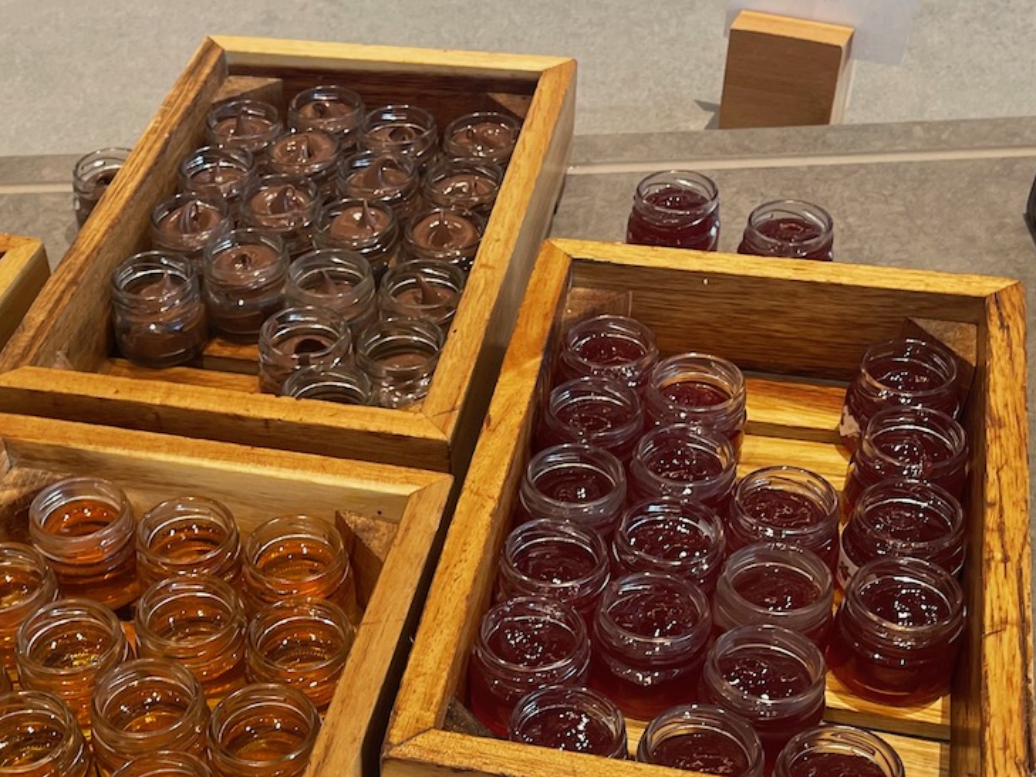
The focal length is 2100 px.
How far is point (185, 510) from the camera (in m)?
0.69
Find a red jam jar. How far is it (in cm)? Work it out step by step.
Position in the image: (900, 629)
Edges: (883, 698), (917, 560)
Span in pixels = √((917 - 883)² + (698 - 560)²) = 142 px
Actual span ≈ 4.5 cm
Distance from the camera = focal length × actual span / span in pixels = 2100 × 4.5 / 142 = 66.5 cm
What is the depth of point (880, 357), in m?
0.73
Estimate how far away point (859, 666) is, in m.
0.66
